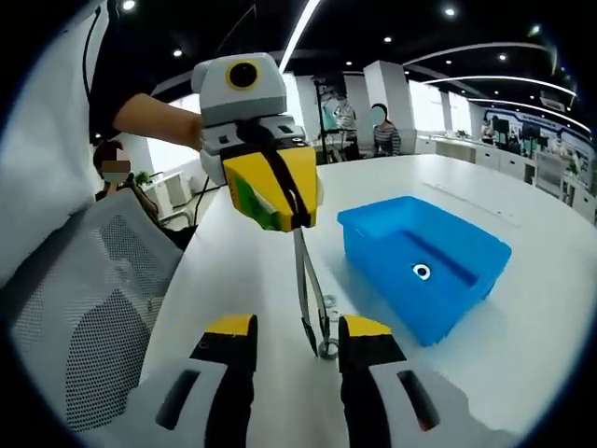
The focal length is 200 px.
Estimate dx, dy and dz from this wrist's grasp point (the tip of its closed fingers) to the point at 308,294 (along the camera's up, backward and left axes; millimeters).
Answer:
(-4, -63, -4)

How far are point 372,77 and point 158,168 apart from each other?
540.2 cm

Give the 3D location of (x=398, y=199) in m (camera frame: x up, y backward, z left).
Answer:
(0.039, -0.239, -0.132)

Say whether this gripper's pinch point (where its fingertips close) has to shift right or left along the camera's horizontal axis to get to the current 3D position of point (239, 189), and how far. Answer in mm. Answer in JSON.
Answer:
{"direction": "left", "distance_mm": 33}

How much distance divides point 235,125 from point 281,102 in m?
0.046

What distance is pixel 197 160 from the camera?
3.911 metres

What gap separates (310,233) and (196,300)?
0.611 feet

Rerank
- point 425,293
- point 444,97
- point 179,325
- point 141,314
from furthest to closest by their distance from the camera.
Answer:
point 444,97, point 141,314, point 179,325, point 425,293

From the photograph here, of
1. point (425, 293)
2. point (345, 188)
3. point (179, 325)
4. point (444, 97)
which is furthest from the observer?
point (444, 97)

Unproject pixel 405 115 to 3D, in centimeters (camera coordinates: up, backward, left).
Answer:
(251.2, -339.4, -233.6)

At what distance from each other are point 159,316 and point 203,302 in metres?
0.062

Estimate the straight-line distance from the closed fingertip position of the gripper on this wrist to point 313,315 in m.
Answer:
0.041

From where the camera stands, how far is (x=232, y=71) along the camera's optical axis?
11.5 centimetres

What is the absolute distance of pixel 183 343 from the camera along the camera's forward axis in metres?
0.138

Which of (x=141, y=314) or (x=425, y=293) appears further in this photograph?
(x=141, y=314)

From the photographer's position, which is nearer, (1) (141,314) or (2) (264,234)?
(1) (141,314)

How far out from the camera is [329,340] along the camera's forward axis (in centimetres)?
13.4

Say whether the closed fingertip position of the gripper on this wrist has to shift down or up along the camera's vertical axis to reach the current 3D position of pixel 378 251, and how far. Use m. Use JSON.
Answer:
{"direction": "up", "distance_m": 0.042}

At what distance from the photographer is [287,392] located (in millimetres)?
100

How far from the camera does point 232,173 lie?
0.290 feet

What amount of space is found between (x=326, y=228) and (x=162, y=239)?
277mm

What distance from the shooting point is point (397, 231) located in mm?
250

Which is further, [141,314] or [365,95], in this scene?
[365,95]

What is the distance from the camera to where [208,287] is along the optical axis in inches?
8.38

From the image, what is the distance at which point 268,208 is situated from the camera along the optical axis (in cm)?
7.5

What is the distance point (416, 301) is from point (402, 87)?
192.97 inches

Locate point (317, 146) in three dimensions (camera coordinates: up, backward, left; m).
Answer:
(0.965, -2.166, -0.205)
